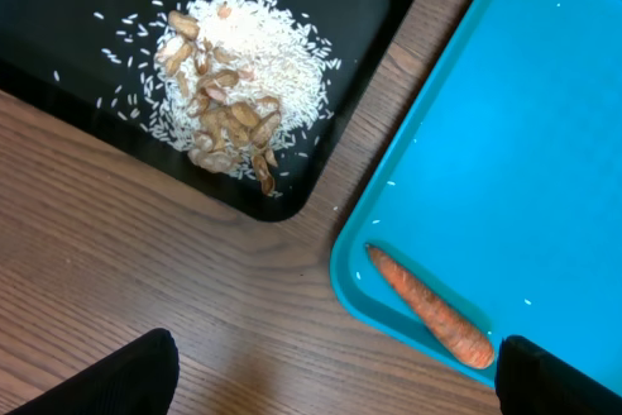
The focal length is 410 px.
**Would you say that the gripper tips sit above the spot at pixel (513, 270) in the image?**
No.

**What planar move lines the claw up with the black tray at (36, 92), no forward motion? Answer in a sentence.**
Aligning the claw with the black tray in the gripper's own frame takes 204 mm to the left and 20 mm up.

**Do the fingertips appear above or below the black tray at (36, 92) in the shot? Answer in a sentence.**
In the shot, the fingertips are below the black tray at (36, 92).

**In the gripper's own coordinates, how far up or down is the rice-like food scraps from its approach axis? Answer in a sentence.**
Seen from the wrist camera, the rice-like food scraps sit off the gripper axis vertically, at 25 mm up.

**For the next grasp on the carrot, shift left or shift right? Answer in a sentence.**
To center on the carrot, the arm must translate right.

